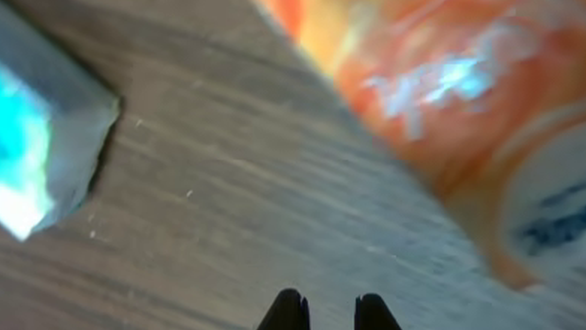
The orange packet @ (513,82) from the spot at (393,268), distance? 0.076 meters
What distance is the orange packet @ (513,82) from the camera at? 0.068 meters
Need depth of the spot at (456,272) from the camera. 0.123 meters
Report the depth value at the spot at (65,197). 0.160 meters
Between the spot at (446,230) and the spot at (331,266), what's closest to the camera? the spot at (446,230)
